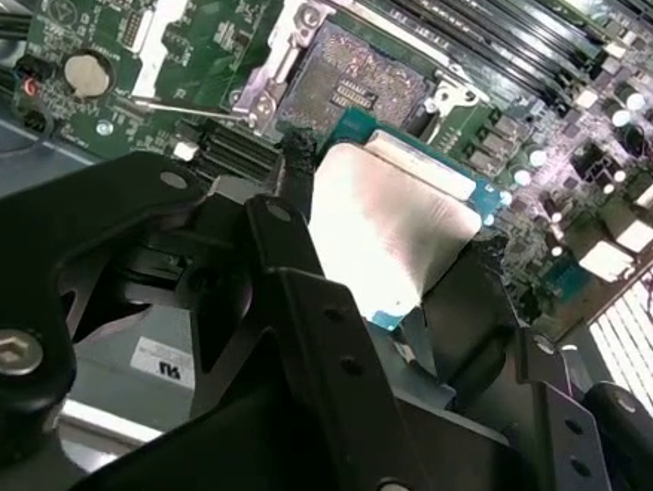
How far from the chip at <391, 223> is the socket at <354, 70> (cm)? 14.4 cm or so.
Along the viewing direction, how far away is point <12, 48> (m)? About 0.291 m from the camera.
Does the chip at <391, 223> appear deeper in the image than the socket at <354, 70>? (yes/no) no
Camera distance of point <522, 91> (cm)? Close to 27.5 cm.
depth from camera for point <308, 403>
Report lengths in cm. About 7.1 cm.
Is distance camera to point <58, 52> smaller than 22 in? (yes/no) yes
